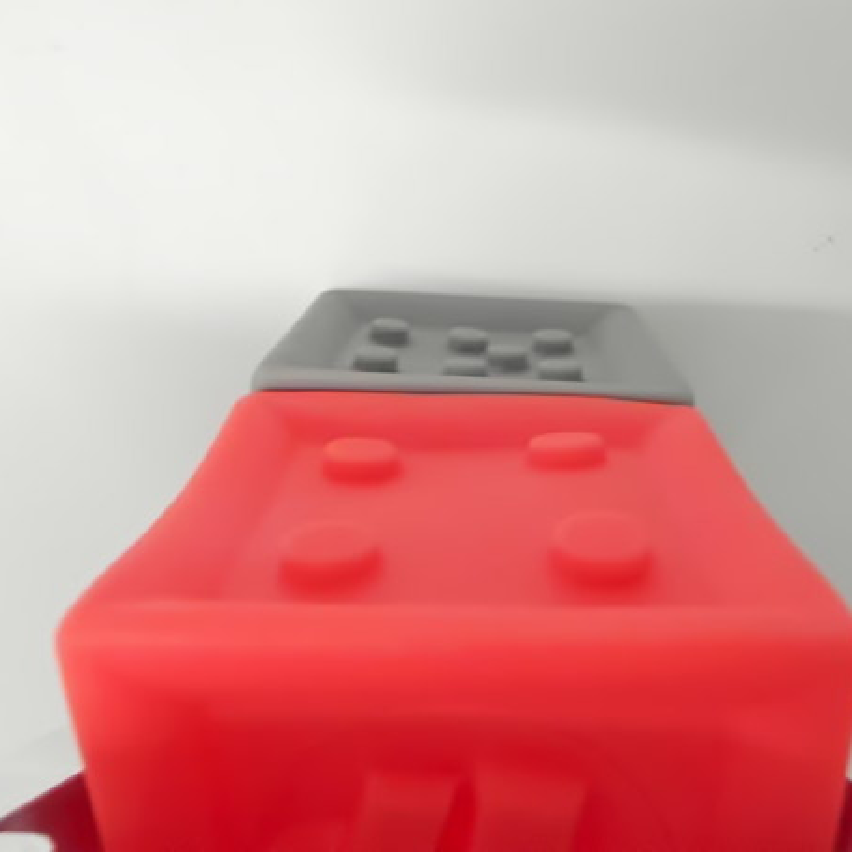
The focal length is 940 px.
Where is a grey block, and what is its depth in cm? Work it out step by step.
Position in the image: (496, 352)
Edges: (282, 339), (659, 351)
Size in pixels = √((659 − 282)² + (351 − 339)²) = 377 px
True size ≈ 5.2 cm
Depth = focal length × true size / size in pixels = 940 × 5.2 / 377 = 13.0 cm
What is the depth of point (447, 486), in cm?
8.8
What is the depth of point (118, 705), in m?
0.07
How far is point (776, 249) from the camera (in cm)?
15.8
